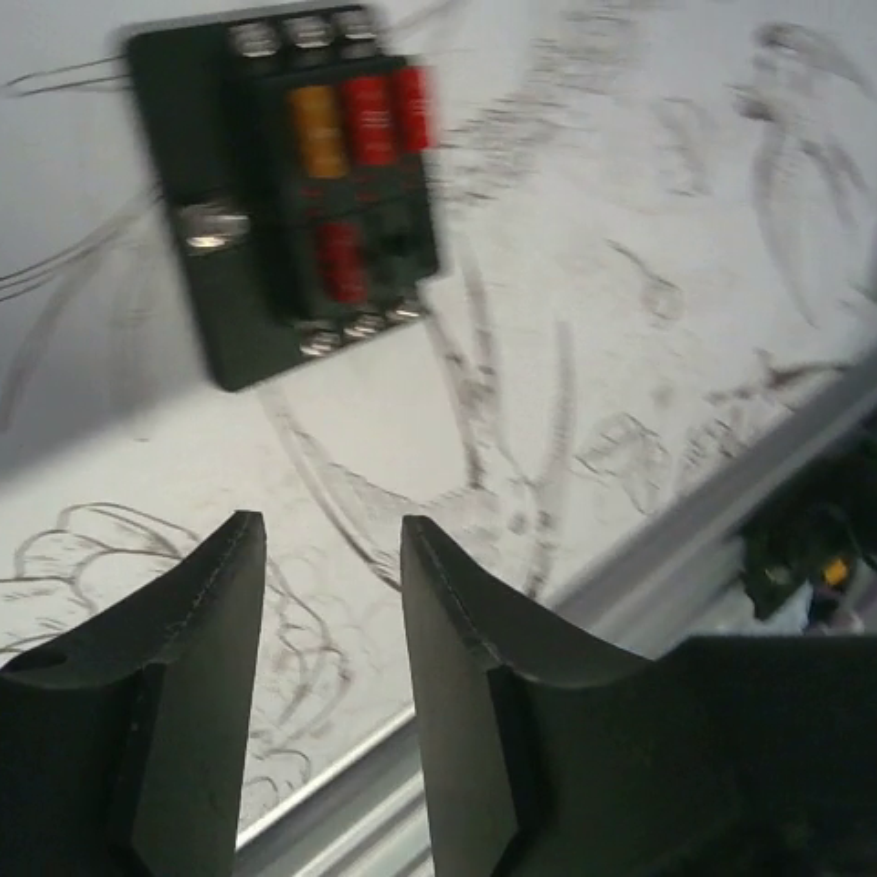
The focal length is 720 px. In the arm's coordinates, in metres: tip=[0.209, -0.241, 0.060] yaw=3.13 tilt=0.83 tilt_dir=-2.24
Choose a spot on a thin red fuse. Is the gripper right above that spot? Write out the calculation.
Thin red fuse: pixel (368, 101)
Where the gripper would land: (202, 464)
Offset right in the image ≈ 0.031 m
Offset up in the image ≈ 0.089 m
Image right, in the arm's axes = (cos(yaw), sin(yaw)) = (cos(3.13), sin(3.13)) = (-1.000, 0.012)
Image up, in the arm's axes = (-sin(yaw), cos(yaw)) = (-0.012, -1.000)
Move = offset right × image right + offset up × image up = 0.031 × (-1.000, 0.012) + 0.089 × (-0.012, -1.000) = (-0.032, -0.089) m
Goal = tip + move = (0.209, -0.241) + (-0.032, -0.089) = (0.177, -0.330) m
Length of the move = √((-0.032)² + (-0.089)²) = 0.095 m
Lined up (within 0.02 m)? 0.095 ≥ 0.02, so no
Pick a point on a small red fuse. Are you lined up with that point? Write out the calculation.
Small red fuse: pixel (413, 77)
Where the gripper would land: (202, 464)
Offset right in the image ≈ 0.045 m
Offset up in the image ≈ 0.097 m
Image right, in the arm's axes = (cos(yaw), sin(yaw)) = (cos(3.13), sin(3.13)) = (-1.000, 0.012)
Image up, in the arm's axes = (-sin(yaw), cos(yaw)) = (-0.012, -1.000)
Move = offset right × image right + offset up × image up = 0.045 × (-1.000, 0.012) + 0.097 × (-0.012, -1.000) = (-0.046, -0.096) m
Goal = tip + move = (0.209, -0.241) + (-0.046, -0.096) = (0.163, -0.337) m
Length of the move = √((-0.046)² + (-0.096)²) = 0.106 m
Lined up (within 0.02 m)? 0.106 ≥ 0.02, so no
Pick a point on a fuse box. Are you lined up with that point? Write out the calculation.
Fuse box: pixel (287, 128)
Where the gripper would land: (202, 464)
Offset right in the image ≈ 0.014 m
Offset up in the image ≈ 0.083 m
Image right, in the arm's axes = (cos(yaw), sin(yaw)) = (cos(3.13), sin(3.13)) = (-1.000, 0.012)
Image up, in the arm's axes = (-sin(yaw), cos(yaw)) = (-0.012, -1.000)
Move = offset right × image right + offset up × image up = 0.014 × (-1.000, 0.012) + 0.083 × (-0.012, -1.000) = (-0.015, -0.083) m
Goal = tip + move = (0.209, -0.241) + (-0.015, -0.083) = (0.194, -0.324) m
Length of the move = √((-0.015)² + (-0.083)²) = 0.084 m
Lined up (within 0.02 m)? 0.084 ≥ 0.02, so no
